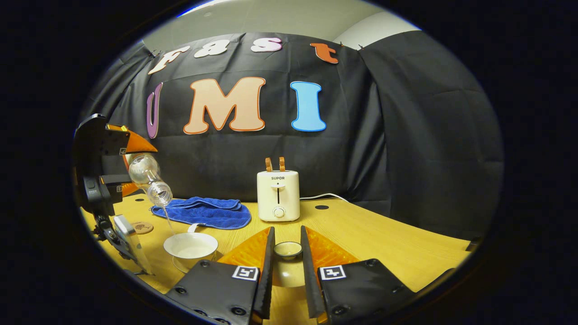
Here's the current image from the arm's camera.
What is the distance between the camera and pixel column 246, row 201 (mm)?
702
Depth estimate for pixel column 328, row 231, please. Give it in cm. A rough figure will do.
36
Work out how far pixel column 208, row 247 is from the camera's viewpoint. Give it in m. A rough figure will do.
0.17
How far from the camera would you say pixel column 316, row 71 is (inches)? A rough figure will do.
28
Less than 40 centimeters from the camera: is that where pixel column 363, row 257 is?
yep
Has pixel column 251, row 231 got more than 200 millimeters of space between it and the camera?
yep
